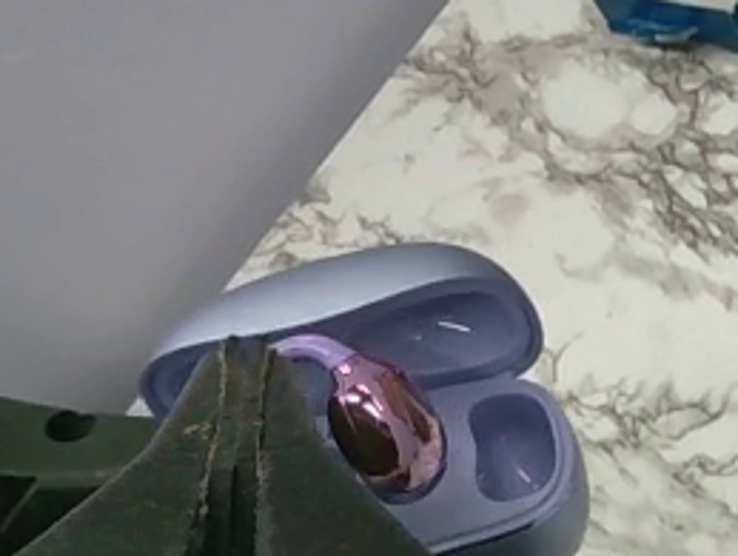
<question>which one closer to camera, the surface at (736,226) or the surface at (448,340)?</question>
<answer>The surface at (448,340) is closer to the camera.</answer>
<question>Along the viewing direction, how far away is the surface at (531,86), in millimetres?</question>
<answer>Roughly 690mm.</answer>
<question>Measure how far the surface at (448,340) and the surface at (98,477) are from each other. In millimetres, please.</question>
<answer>Close to 69mm.</answer>
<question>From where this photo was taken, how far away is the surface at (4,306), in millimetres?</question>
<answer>740mm, roughly.</answer>
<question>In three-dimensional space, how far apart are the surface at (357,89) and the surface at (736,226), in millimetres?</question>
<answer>Roughly 369mm in a straight line.</answer>
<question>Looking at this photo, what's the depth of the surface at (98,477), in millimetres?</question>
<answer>About 195mm from the camera.</answer>
